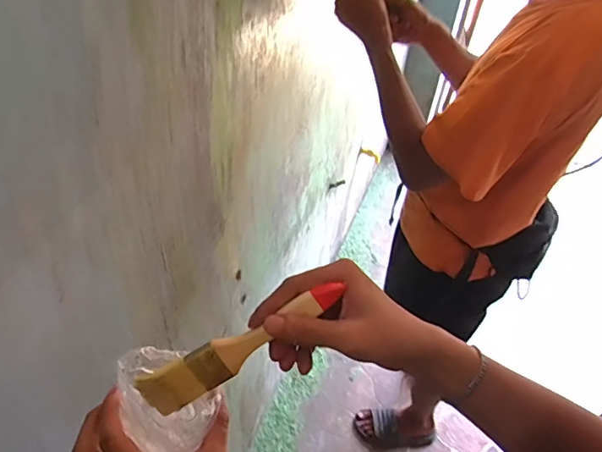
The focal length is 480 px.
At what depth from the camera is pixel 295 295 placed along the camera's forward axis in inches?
14.19

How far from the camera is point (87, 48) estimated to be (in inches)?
14.67

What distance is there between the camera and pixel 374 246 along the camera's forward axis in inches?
89.23

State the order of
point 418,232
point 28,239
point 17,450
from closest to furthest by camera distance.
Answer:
point 28,239, point 17,450, point 418,232

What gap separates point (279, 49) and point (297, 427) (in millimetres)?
1252

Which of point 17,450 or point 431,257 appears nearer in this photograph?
point 17,450

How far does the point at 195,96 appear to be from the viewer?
55.2cm

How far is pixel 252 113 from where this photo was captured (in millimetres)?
728

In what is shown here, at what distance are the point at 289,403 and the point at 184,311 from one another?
41.79 inches

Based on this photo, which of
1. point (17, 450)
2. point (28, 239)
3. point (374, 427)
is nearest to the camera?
point (28, 239)

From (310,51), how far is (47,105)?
0.632m

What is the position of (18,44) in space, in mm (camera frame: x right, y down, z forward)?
(-183, -118, 314)

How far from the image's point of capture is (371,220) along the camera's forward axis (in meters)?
2.407

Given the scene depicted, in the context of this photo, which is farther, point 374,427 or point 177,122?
point 374,427

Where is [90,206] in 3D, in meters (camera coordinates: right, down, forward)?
(-0.190, -0.018, 0.435)

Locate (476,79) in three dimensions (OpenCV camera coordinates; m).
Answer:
(0.260, -0.216, 0.713)

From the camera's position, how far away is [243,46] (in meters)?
0.637

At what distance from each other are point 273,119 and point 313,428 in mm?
1135

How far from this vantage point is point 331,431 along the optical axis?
1.580 m

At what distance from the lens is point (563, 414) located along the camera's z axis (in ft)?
1.285

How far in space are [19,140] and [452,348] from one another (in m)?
0.355

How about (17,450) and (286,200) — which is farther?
(286,200)

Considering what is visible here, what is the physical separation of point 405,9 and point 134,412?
84.0 centimetres
